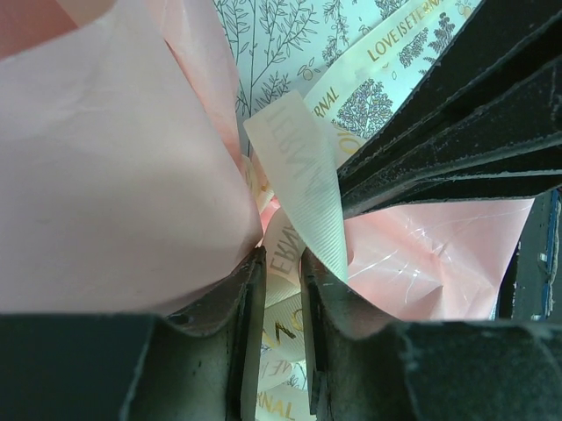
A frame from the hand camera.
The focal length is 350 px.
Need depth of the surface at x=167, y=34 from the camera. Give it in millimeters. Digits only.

98

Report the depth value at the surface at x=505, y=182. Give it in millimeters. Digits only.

119

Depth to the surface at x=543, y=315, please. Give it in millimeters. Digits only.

382

